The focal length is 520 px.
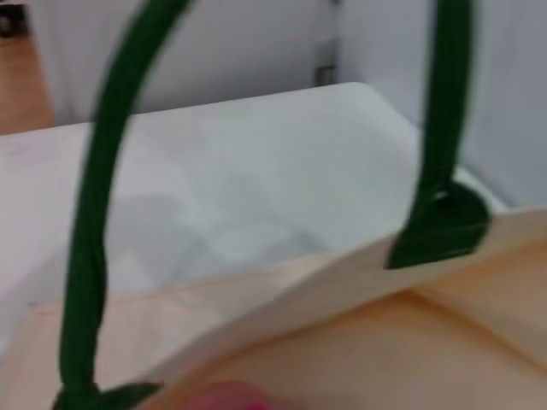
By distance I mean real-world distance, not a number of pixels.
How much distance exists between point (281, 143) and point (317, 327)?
31.2 cm

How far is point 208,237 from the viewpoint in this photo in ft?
1.634

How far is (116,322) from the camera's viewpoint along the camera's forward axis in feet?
1.361

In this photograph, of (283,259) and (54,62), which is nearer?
(283,259)

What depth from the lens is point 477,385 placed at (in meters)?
0.340

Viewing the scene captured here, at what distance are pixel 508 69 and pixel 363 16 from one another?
0.324m

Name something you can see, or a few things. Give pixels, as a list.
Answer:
- peach [224, 398]

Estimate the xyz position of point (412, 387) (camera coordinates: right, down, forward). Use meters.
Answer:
(0.087, 0.119, 0.342)

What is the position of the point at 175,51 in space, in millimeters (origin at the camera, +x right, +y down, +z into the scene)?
(-147, -220, 739)

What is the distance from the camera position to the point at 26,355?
390 mm

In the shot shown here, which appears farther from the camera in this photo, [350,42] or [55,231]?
[350,42]

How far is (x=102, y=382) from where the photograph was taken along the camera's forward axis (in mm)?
370

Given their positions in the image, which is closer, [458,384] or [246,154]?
[458,384]

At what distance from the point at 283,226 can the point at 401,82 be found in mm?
315

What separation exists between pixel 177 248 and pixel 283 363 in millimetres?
172

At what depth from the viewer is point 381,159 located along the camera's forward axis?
1.988 ft

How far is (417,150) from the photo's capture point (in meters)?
0.619

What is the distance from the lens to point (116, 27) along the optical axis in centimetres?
68.3
